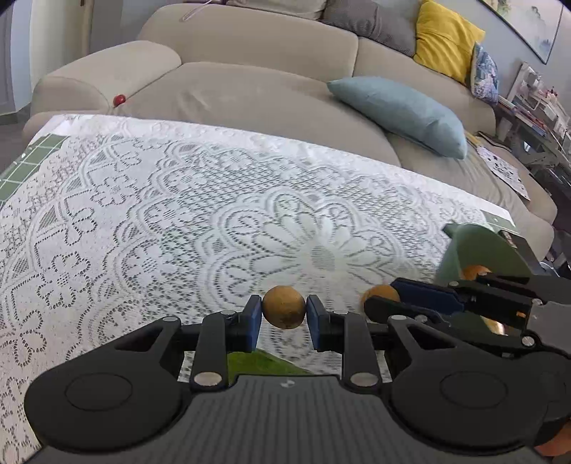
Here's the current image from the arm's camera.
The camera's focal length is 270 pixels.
straight-line distance the spot at (208, 187) to the blue pillow at (400, 111): 0.59 metres
straight-line distance the small round brown fruit at (284, 312) to the beige sofa at (250, 89): 0.65 metres
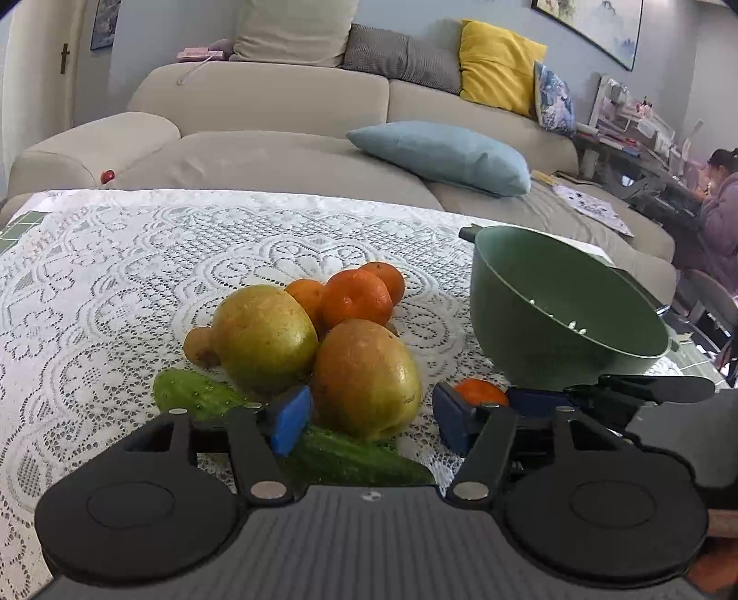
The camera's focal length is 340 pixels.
straight-line distance the longan at (199, 346) to the beige sofa at (277, 116): 1.12 metres
straight-line distance the spot at (560, 132) to the spot at (205, 310): 1.68 metres
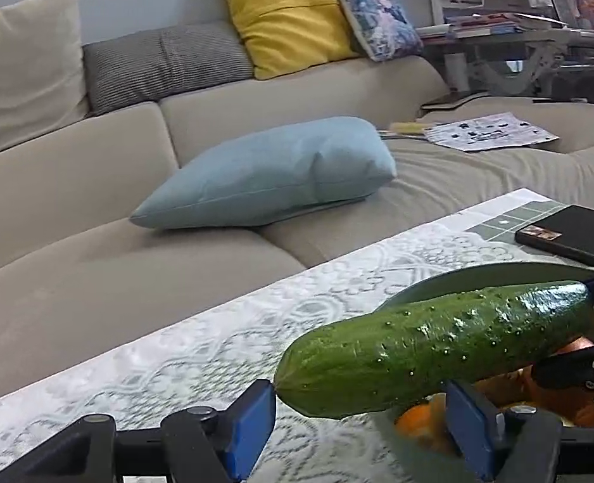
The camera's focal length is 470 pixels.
straight-line distance the spot at (427, 272) to the spot at (541, 63): 1.31 metres
straight-line distance the spot at (87, 325) to the spot at (315, 305): 0.30 metres
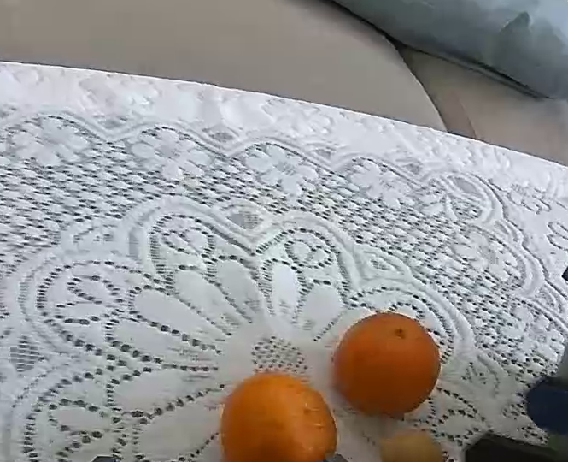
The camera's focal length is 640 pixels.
straight-line distance the small tan-brown round fruit at (412, 458) to the round orange tangerine at (278, 429): 0.07 metres
straight-line distance the spot at (425, 396) to the spot at (529, 231): 0.26 metres
